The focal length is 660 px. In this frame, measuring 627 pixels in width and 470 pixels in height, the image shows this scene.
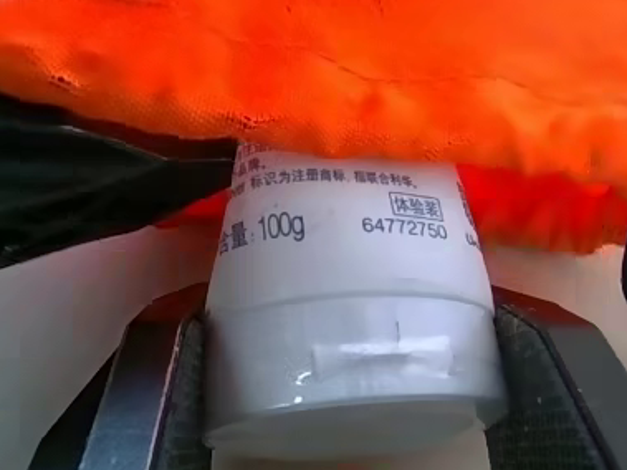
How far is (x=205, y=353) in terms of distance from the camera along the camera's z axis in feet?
0.26

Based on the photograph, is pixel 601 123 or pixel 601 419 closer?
pixel 601 419

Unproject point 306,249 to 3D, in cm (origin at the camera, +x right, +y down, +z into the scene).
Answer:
(-0.1, 0.2, 7.7)

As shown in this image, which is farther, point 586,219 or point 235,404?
point 586,219

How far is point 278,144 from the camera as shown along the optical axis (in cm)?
7.4

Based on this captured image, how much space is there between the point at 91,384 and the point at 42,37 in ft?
0.12

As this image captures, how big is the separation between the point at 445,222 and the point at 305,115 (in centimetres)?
2.4

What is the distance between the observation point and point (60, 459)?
0.194 ft

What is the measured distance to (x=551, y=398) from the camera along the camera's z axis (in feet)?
0.23

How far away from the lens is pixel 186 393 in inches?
2.80

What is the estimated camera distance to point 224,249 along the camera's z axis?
0.08 m

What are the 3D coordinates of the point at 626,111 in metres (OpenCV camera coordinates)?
(0.043, -0.017, 0.092)

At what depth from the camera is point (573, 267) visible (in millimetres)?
117

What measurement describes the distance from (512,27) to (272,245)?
4.6 centimetres

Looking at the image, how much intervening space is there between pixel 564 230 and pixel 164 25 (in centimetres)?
7.2

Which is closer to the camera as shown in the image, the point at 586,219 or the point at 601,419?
the point at 601,419

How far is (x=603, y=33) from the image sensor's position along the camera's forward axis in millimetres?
99

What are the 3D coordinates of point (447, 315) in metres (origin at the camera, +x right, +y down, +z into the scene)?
(0.016, 0.009, 0.076)

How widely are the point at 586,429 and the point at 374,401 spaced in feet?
0.07

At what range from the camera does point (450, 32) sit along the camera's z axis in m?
0.09

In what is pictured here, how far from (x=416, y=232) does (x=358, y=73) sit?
0.066 ft
